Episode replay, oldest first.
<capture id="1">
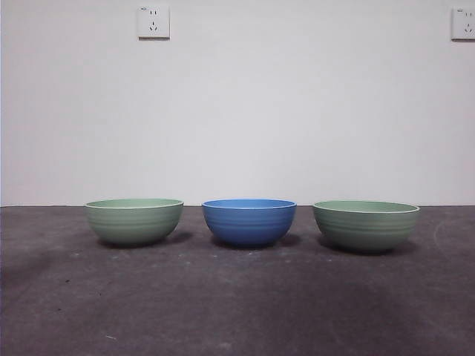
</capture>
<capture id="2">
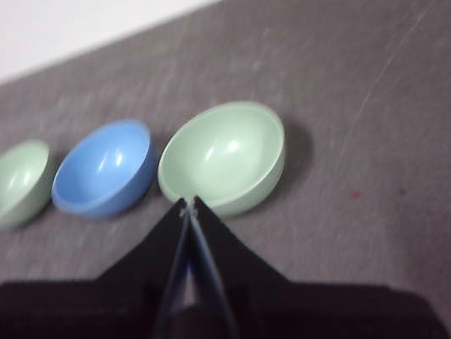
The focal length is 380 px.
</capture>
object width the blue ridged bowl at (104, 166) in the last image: 5.1 inches
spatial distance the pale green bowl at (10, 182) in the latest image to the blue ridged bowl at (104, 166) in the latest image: 6.5 inches
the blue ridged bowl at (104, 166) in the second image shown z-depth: 20.6 inches
